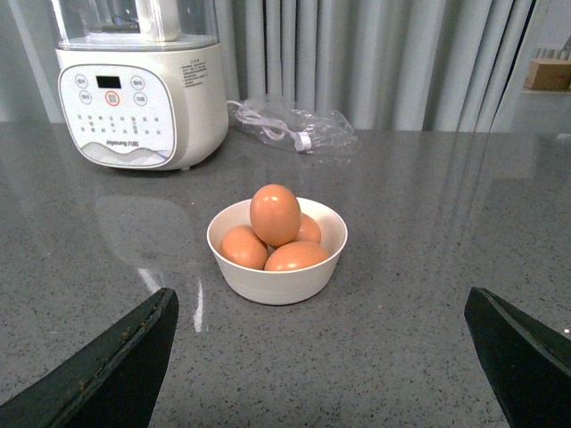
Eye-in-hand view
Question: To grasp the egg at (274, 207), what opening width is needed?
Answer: Looks like 4.1 cm.

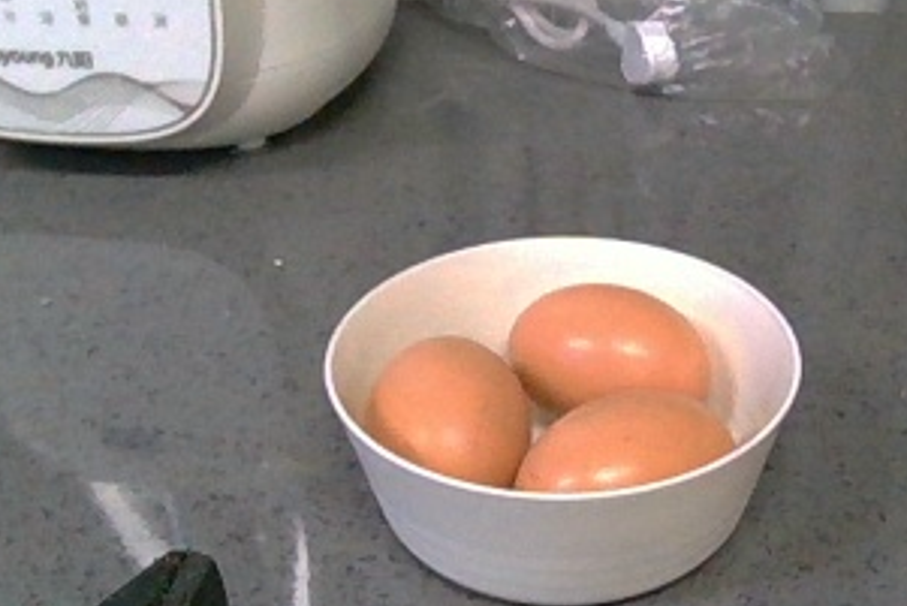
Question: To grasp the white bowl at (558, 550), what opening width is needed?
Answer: Looks like 10.8 cm.

